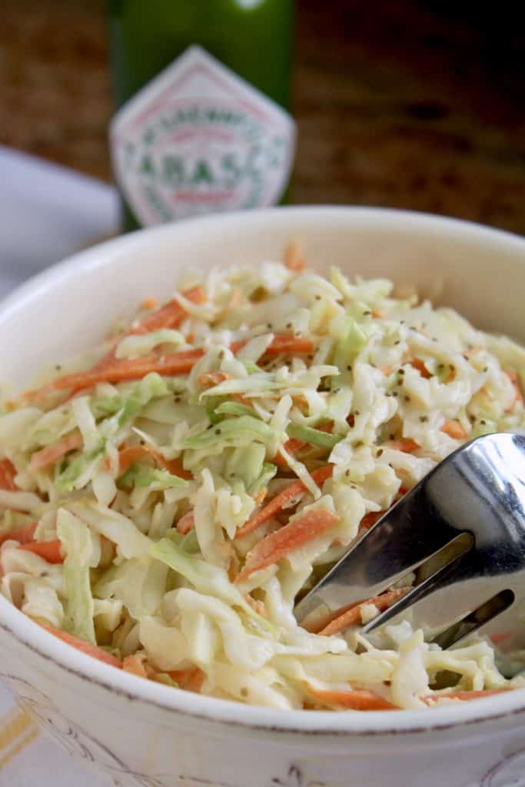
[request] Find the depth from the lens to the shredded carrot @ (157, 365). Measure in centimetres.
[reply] 28 centimetres from the camera.
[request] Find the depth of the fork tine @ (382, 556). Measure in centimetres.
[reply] 25 centimetres from the camera.
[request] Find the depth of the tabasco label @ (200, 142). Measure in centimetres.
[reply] 40 centimetres from the camera.
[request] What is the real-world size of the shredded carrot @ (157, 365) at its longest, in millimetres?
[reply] Somewhere around 50 millimetres.
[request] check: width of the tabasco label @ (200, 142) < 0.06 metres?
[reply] yes
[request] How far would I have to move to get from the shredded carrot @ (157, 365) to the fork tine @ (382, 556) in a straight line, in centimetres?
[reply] Roughly 6 centimetres.
